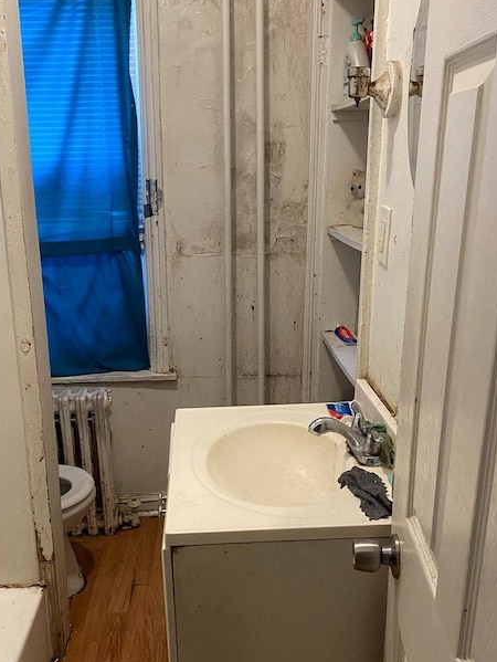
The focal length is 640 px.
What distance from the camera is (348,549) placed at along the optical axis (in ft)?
3.74

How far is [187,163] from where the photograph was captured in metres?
2.49

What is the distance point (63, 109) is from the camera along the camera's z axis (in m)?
2.40

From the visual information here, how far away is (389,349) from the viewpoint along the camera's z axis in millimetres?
1493

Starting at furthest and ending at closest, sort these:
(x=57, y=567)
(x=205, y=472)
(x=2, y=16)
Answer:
(x=57, y=567) > (x=2, y=16) > (x=205, y=472)

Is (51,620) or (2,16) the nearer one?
(2,16)

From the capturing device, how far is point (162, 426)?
8.92ft

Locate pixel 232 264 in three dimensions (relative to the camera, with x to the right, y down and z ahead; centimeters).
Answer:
(-6, -26, 256)

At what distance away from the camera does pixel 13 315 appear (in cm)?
169

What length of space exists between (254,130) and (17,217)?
1.13m

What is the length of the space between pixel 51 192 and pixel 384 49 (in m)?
1.43

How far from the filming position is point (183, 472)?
1327 mm

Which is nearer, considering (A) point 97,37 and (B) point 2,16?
(B) point 2,16

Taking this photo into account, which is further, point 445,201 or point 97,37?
point 97,37

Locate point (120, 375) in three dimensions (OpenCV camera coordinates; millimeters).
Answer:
(-529, 184, 2657)

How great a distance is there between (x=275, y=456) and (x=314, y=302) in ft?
3.40

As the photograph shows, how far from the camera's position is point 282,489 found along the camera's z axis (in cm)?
147

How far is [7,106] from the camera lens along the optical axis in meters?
1.60

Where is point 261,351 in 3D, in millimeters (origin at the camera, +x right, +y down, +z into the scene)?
(51, 86, 2588)

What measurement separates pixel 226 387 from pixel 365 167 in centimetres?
102

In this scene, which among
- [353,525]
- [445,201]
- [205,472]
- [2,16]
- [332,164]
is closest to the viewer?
[445,201]

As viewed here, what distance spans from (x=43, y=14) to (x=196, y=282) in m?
1.07

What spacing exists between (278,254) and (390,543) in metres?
1.70
